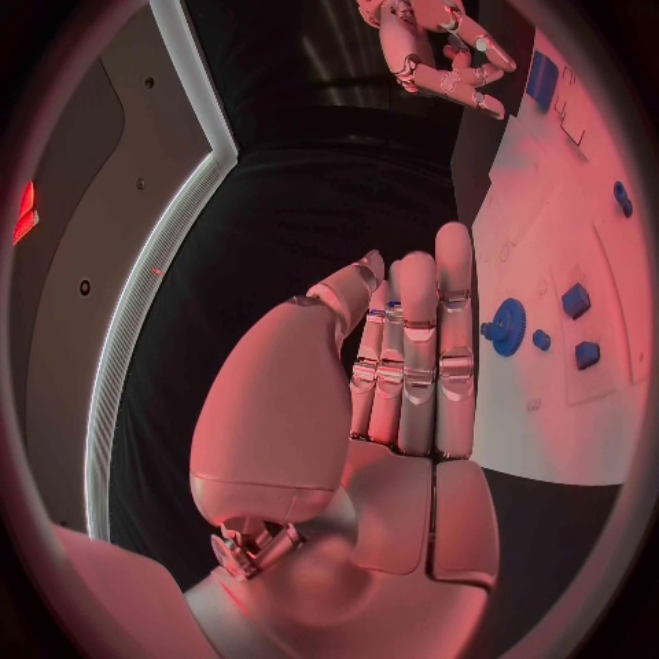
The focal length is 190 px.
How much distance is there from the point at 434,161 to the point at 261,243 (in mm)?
1177

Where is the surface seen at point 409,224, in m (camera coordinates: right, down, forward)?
(0.360, -0.383, 0.757)

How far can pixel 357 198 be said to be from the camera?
0.860 m

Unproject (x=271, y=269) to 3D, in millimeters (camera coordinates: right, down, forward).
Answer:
(-280, -219, 819)

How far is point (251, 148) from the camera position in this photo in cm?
132.4

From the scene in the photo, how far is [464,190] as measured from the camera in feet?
1.263

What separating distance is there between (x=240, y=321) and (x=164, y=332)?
607 millimetres

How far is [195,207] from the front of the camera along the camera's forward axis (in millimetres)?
1158

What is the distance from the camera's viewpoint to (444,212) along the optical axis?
2.442 ft

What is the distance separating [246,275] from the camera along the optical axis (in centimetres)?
83.8

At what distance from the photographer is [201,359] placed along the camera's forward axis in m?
0.747

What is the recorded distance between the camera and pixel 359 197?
86.1 cm

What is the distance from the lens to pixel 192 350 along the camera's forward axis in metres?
0.768

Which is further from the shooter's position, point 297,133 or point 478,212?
point 297,133

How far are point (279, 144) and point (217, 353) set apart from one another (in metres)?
1.425

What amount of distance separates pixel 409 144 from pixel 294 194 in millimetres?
813

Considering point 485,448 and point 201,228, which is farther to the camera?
point 201,228

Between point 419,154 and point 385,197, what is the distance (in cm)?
51.7

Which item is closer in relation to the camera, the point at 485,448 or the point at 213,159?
the point at 485,448

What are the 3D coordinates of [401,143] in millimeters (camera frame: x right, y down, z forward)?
(467, -988, 951)

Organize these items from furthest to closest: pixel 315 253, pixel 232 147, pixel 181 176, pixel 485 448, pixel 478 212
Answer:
1. pixel 232 147
2. pixel 181 176
3. pixel 315 253
4. pixel 478 212
5. pixel 485 448

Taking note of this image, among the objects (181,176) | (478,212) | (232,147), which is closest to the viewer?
(478,212)

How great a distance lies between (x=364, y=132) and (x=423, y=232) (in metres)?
0.805
